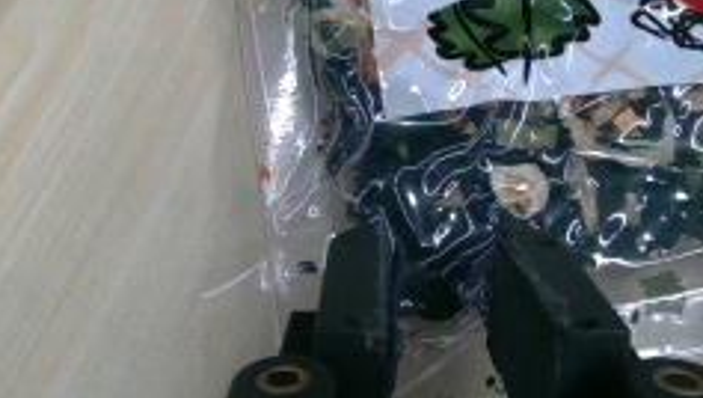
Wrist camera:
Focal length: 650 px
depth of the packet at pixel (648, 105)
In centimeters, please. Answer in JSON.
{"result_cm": 12.1}
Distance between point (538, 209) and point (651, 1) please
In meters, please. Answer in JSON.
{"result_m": 0.059}
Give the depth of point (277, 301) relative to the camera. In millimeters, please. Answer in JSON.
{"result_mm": 122}
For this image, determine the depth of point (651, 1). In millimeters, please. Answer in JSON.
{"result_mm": 129}
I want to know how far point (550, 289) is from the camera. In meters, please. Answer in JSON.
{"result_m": 0.077}
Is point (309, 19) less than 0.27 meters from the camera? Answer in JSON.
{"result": true}
